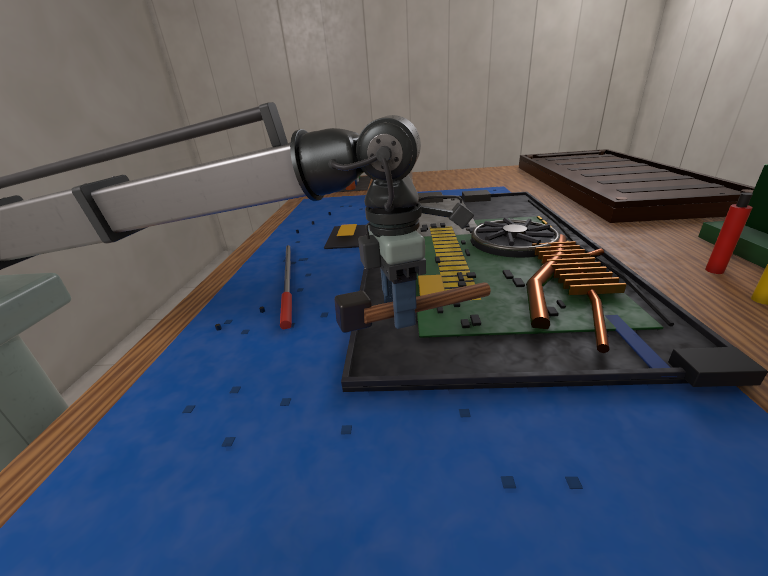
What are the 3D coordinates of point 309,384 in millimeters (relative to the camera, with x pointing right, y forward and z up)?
(-135, 637, -175)

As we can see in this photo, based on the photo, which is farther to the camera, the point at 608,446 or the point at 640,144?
the point at 640,144

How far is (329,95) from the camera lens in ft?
8.996

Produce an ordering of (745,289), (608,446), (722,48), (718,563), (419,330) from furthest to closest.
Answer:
(722,48)
(745,289)
(419,330)
(608,446)
(718,563)

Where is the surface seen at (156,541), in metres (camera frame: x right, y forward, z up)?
(-0.272, 0.421, -0.303)

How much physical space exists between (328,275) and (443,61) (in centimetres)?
235.6

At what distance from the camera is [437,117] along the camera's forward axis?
9.147ft

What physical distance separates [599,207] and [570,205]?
16.1 cm

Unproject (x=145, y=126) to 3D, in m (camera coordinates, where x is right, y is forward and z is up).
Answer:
(-1.654, 2.441, 1.120)

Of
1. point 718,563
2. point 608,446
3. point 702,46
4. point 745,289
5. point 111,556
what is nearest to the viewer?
point 718,563

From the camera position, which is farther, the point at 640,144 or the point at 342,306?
the point at 640,144

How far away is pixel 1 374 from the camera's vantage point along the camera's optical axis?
2.533 feet

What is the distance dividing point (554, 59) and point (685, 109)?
922 millimetres

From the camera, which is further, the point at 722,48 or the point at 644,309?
the point at 722,48

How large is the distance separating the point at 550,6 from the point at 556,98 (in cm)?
58.5

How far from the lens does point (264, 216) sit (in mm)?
3231

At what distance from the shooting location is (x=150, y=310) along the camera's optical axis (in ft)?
7.909

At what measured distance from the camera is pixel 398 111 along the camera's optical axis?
2.778 meters

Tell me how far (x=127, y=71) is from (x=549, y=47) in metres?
2.900

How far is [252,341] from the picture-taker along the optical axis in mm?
766

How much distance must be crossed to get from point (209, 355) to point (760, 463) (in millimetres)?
896

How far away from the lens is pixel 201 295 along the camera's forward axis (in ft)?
3.284

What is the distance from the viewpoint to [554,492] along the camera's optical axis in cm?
43.8
